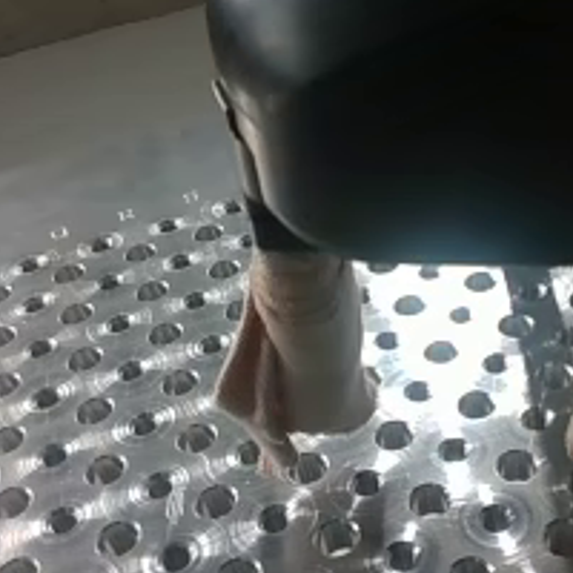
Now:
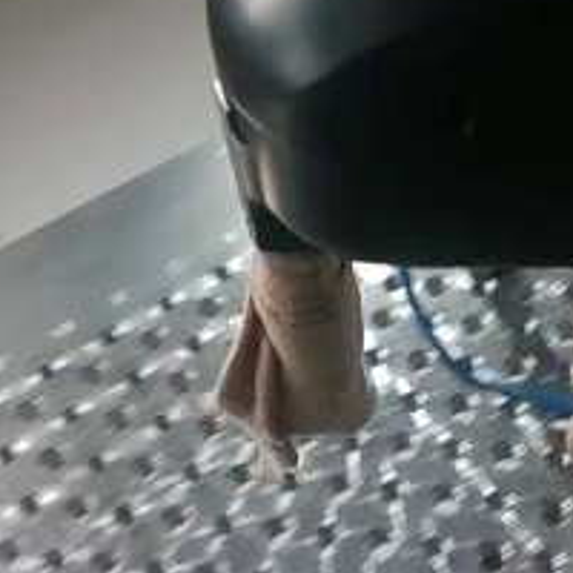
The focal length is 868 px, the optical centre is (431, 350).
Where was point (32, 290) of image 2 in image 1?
[47, 199]
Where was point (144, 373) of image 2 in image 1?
[121, 278]
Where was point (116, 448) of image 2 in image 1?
[64, 338]
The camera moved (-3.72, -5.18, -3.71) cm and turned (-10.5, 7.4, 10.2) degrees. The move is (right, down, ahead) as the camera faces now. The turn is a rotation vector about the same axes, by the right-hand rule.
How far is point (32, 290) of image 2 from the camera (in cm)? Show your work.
Same point in image 1: (47, 199)
Lens distortion: small
Corrected for the turn = (47, 199) rotated by (10.5, -7.4, -10.2) degrees = (-156, 102)
Parallax in x = -156 − 32 = -188 px
Pixels from centre = -156 − 431 = -587 px
Depth = (focal length × move right − pixels from centre × move ahead) ÷ parallax = (868 × (-3.72) − (-587) × (-3.71)) ÷ (-188) = (-3228.96 − 2177.77) ÷ (-188) = -5406.73 ÷ (-188) = 28.8 cm
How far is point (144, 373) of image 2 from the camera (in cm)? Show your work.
Same point in image 1: (121, 278)
Lens distortion: small
Corrected for the turn = (121, 278) rotated by (10.5, -7.4, -10.2) degrees = (-46, 178)
Parallax in y = 178 − 373 = -195 px
Pixels from centre = 178 − 350 = -172 px
Depth = (focal length × move down − pixels from centre × move ahead) ÷ parallax = (868 × (-5.18) − (-172) × (-3.71)) ÷ (-195) = (-4496.24 − 638.12) ÷ (-195) = -5134.36 ÷ (-195) = 26.3 cm
